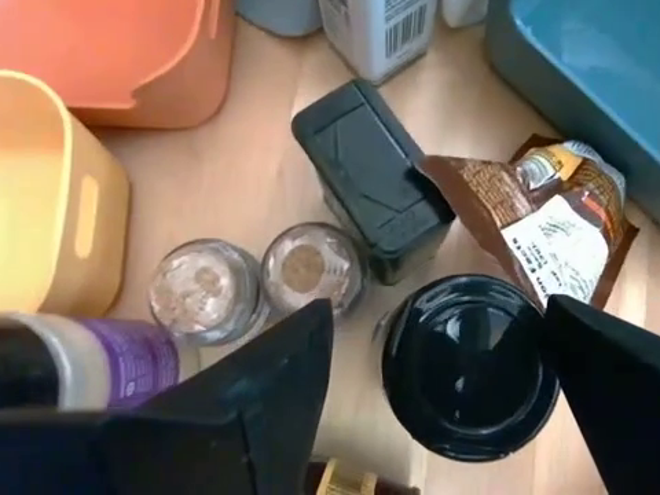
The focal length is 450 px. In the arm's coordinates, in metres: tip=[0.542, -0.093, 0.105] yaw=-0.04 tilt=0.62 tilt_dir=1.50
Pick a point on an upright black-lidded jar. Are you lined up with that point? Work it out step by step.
Upright black-lidded jar: at (469, 365)
Spot straight below the gripper: (432, 324)
Gap right in the image ~ 0.008 m
Gap up in the image ~ -0.010 m
Image right, in the arm's axes = (cos(yaw), sin(yaw)) = (cos(-0.04), sin(-0.04)) = (0.999, -0.040)
Image up, in the arm's axes = (-sin(yaw), cos(yaw)) = (0.040, 0.999)
Move = gap right * image right + gap up * image up = 0.008 * (0.999, -0.040) + (-0.010) * (0.040, 0.999) = (0.008, -0.010) m
Goal = tip + move = (0.542, -0.093) + (0.008, -0.010) = (0.550, -0.103) m
Distance to move = sqrt(0.008**2 + (-0.010)**2) = 0.013 m
Lined up (within 0.02 m)? 0.013 < 0.02, so yes
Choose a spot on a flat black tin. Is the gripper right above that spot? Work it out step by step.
Flat black tin: at (371, 179)
Spot straight below the gripper: (432, 324)
Gap right in the image ~ -0.016 m
Gap up in the image ~ 0.047 m
Image right, in the arm's axes = (cos(yaw), sin(yaw)) = (cos(-0.04), sin(-0.04)) = (0.999, -0.040)
Image up, in the arm's axes = (-sin(yaw), cos(yaw)) = (0.040, 0.999)
Move = gap right * image right + gap up * image up = -0.016 * (0.999, -0.040) + 0.047 * (0.040, 0.999) = (-0.014, 0.048) m
Goal = tip + move = (0.542, -0.093) + (-0.014, 0.048) = (0.528, -0.045) m
Distance to move = sqrt((-0.014)**2 + 0.048**2) = 0.050 m
Lined up (within 0.02 m)? 0.050 >= 0.02, so no
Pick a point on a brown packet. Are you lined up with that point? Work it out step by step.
Brown packet: at (545, 219)
Spot straight below the gripper: (432, 324)
Gap right in the image ~ 0.048 m
Gap up in the image ~ 0.044 m
Image right, in the arm's axes = (cos(yaw), sin(yaw)) = (cos(-0.04), sin(-0.04)) = (0.999, -0.040)
Image up, in the arm's axes = (-sin(yaw), cos(yaw)) = (0.040, 0.999)
Move = gap right * image right + gap up * image up = 0.048 * (0.999, -0.040) + 0.044 * (0.040, 0.999) = (0.050, 0.042) m
Goal = tip + move = (0.542, -0.093) + (0.050, 0.042) = (0.592, -0.051) m
Distance to move = sqrt(0.050**2 + 0.042**2) = 0.065 m
Lined up (within 0.02 m)? 0.065 >= 0.02, so no
